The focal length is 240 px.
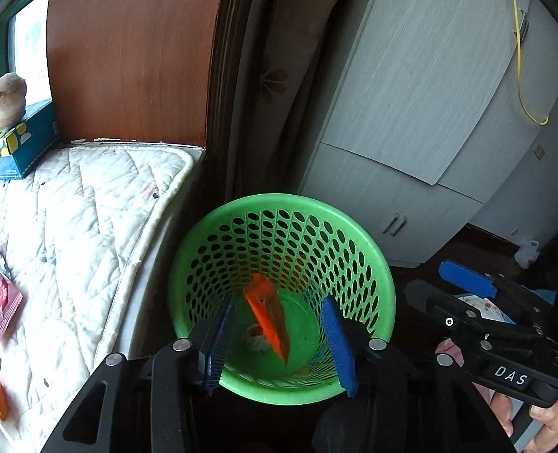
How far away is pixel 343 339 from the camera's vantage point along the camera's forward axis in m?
0.08

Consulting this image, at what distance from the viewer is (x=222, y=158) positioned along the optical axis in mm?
373

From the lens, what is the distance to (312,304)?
45.6cm

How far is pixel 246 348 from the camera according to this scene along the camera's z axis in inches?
15.43

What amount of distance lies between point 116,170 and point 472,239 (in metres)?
1.89

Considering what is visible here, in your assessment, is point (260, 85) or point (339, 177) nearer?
point (260, 85)

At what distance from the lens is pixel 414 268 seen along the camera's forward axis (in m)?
0.98

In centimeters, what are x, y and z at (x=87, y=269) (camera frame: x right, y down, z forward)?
(-17.8, 3.6, 16.3)

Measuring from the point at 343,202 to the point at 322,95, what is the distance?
318 millimetres

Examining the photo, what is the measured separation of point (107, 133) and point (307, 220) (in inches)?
13.87

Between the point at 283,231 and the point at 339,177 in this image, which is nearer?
the point at 283,231

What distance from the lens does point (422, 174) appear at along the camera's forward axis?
0.56m

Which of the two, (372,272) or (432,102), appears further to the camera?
(432,102)

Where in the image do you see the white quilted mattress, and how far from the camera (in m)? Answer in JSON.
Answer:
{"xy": [86, 219], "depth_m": 0.195}

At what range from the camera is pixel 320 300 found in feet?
1.40

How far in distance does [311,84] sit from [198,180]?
19.10 inches

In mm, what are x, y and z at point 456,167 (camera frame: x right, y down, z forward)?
(510, -179, 523)

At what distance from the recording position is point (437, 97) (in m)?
0.39

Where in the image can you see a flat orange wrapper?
[267,314]
